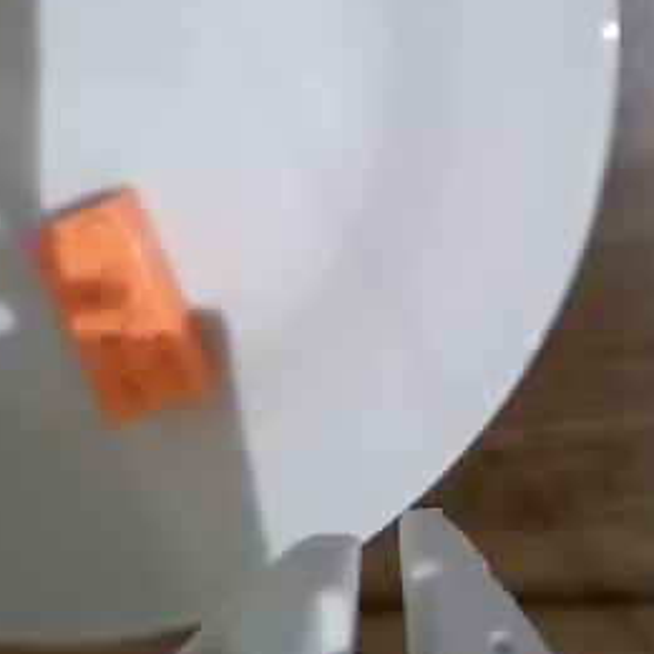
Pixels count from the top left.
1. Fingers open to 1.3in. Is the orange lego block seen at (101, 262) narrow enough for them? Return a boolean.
true
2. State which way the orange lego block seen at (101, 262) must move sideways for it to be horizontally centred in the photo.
right
